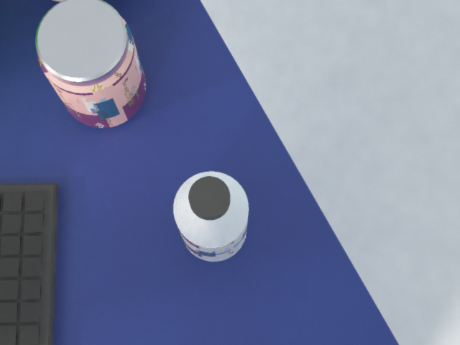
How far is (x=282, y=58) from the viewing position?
1437 millimetres

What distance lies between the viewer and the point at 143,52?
29.16 inches

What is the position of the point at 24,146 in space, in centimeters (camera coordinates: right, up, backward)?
(-18.7, 2.3, -72.0)

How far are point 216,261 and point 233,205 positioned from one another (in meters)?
0.12

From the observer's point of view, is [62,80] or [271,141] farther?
[271,141]

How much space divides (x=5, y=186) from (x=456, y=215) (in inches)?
35.21

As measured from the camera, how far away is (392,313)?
1329 millimetres

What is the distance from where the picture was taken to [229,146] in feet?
2.36

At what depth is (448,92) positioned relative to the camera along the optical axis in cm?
142.0

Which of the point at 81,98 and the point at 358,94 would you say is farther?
the point at 358,94

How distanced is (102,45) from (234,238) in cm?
18.1

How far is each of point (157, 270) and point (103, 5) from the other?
0.23m

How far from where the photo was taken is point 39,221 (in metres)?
0.69

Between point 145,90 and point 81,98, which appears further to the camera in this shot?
point 145,90

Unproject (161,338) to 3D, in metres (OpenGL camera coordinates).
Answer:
(-0.059, -0.142, -0.679)

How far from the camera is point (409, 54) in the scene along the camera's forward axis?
1437mm

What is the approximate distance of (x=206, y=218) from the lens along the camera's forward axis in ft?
1.87

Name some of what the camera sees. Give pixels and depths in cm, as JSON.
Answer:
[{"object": "jar", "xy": [91, 62], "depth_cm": 61.0}]
